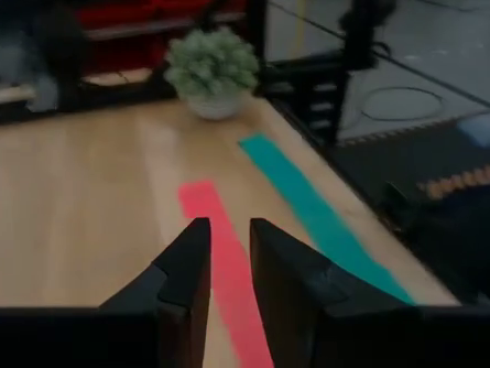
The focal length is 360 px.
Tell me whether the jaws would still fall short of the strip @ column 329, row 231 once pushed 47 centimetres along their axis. no
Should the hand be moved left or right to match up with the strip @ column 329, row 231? right
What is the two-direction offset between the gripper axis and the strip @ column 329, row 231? 13.4 centimetres to the right, then 13.9 centimetres down
